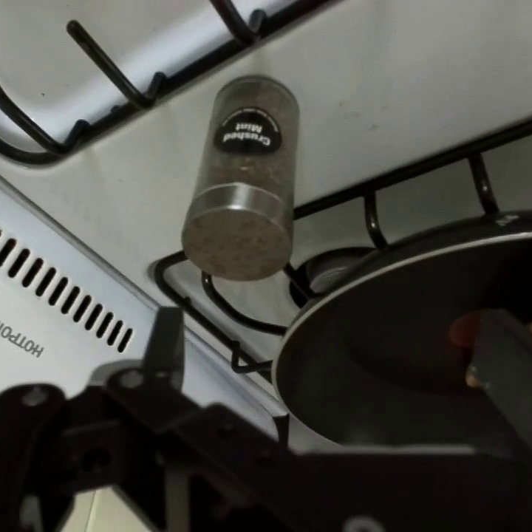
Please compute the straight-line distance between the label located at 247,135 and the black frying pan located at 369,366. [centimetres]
I'd say 23.0 centimetres.

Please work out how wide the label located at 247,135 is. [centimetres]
Approximately 2.7 centimetres.

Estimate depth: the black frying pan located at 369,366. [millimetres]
About 392 millimetres from the camera.

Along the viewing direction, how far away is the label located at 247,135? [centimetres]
22.5 centimetres from the camera.

